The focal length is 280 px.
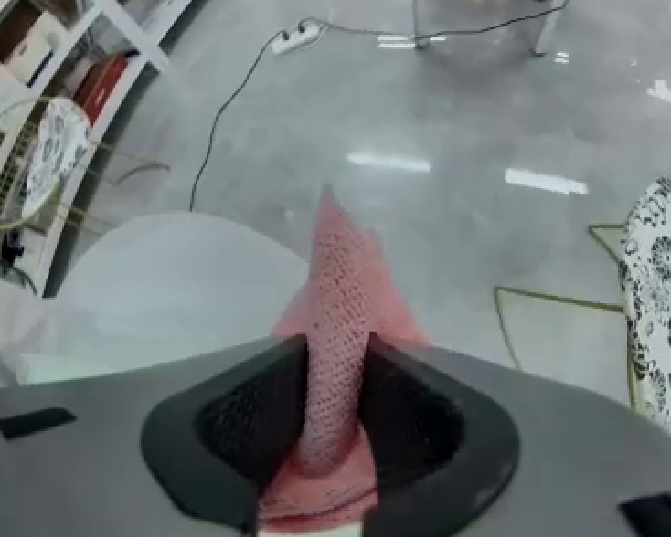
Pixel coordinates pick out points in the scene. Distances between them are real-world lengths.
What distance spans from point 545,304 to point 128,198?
1.749 m

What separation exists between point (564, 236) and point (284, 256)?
87.1cm

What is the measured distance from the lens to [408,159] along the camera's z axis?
833 millimetres

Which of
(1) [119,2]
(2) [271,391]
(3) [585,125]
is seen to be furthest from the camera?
(1) [119,2]

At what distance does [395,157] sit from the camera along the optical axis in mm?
846

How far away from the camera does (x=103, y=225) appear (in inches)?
46.05

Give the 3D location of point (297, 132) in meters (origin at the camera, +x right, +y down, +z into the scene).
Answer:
(-0.149, -0.513, 0.958)

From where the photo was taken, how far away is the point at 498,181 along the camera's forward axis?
752 mm

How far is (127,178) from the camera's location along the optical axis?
1.201 meters

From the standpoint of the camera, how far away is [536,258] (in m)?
0.703

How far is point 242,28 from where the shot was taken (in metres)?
1.170

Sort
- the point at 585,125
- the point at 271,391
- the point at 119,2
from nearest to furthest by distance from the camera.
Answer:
the point at 271,391 → the point at 585,125 → the point at 119,2

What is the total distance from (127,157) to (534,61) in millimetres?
2038

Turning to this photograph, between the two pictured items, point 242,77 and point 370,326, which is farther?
point 242,77

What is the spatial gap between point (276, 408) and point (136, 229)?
22.6 cm

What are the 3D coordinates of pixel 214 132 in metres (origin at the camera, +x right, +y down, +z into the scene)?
(-0.552, -0.591, 1.077)

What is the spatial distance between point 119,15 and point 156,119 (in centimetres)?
69.0

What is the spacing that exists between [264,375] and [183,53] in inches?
80.62

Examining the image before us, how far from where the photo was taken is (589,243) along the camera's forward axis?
66.0 cm

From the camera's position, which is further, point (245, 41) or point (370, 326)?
point (245, 41)

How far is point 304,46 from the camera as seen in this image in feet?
3.344

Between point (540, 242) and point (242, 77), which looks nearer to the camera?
point (540, 242)

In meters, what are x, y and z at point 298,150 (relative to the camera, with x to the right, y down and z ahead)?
(-0.137, -0.428, 0.945)
